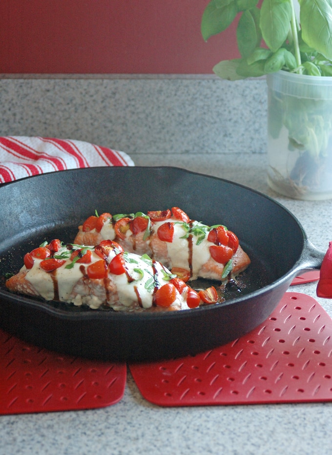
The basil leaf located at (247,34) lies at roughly 0.994m from the camera.
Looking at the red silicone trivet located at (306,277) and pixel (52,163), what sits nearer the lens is the red silicone trivet located at (306,277).
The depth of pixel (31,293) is 0.845m.
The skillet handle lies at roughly 0.793m from the camera.
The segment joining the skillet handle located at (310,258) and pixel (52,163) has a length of 0.403m.
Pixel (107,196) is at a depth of 1.015m.
